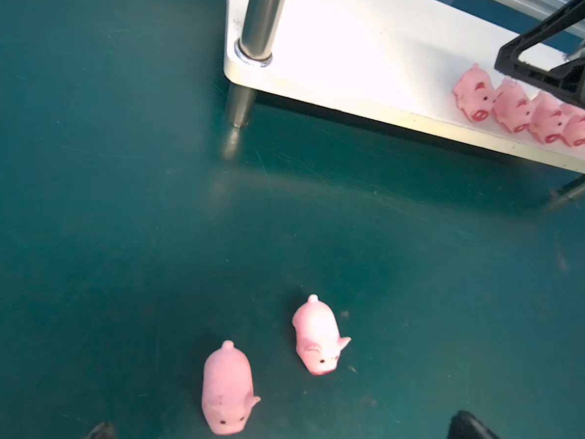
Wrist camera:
How far from the camera would you say the pink toy pig seen at (x=229, y=398) is?
~7.5 in
Please work out how wide the pink toy pig seen at (x=229, y=398) is.
~1.2 in
